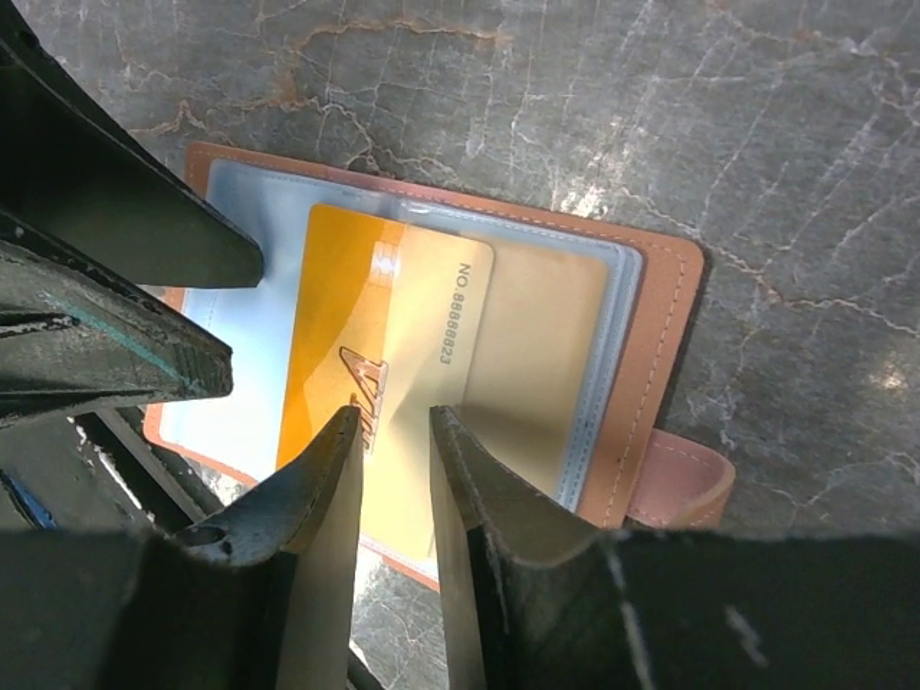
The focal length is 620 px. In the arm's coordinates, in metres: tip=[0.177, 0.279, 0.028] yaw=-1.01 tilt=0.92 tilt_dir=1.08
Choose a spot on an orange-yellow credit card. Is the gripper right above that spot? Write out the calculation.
Orange-yellow credit card: pixel (393, 288)
Spot straight below the gripper: (420, 410)
Offset right in the picture ≈ -0.006 m
Offset up in the picture ≈ 0.031 m
Picture right, in the arm's axes = (cos(yaw), sin(yaw)) = (cos(-1.01), sin(-1.01)) = (0.532, -0.847)
Picture up, in the arm's axes = (-sin(yaw), cos(yaw)) = (0.847, 0.532)
Move = offset right · picture right + offset up · picture up = -0.006 · (0.532, -0.847) + 0.031 · (0.847, 0.532) = (0.023, 0.022) m
Goal = tip + move = (0.177, 0.279) + (0.023, 0.022) = (0.200, 0.301) m
Distance to move = √(0.023² + 0.022²) = 0.032 m
Lined up (within 0.02 m)? 0.032 ≥ 0.02, so no
